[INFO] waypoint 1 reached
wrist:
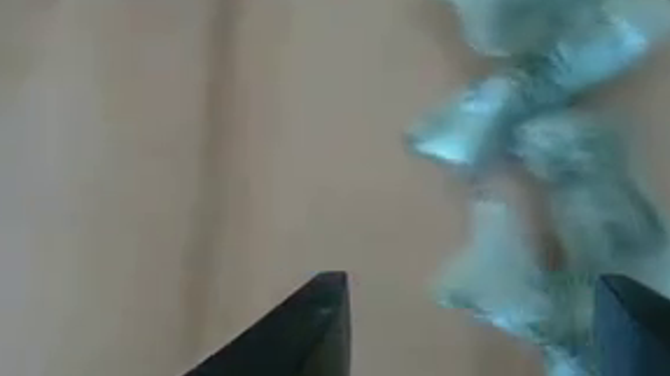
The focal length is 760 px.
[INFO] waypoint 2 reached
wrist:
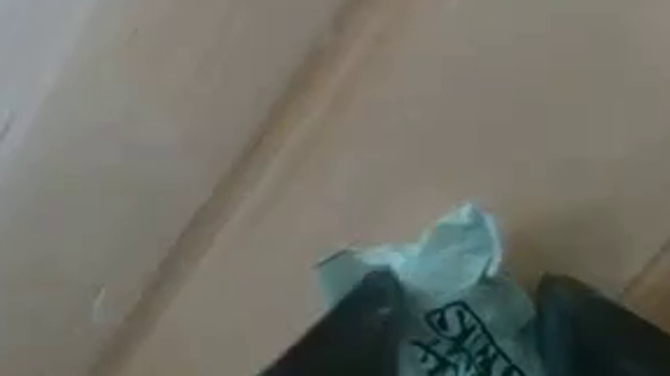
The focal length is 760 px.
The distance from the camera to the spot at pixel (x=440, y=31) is 100 millimetres.
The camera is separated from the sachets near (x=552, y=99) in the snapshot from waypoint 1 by 139 millimetres.
